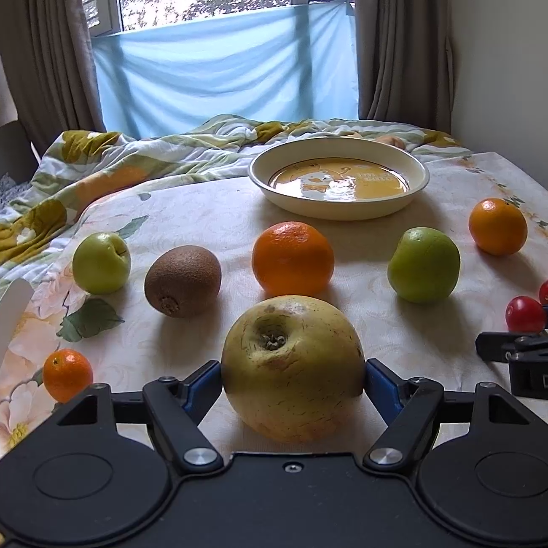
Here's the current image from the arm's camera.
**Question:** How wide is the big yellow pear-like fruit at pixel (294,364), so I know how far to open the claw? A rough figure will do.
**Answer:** roughly 6cm

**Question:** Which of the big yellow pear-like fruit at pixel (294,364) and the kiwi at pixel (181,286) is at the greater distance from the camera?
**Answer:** the kiwi

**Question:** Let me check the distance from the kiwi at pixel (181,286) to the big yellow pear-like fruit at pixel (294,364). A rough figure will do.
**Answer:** roughly 11cm

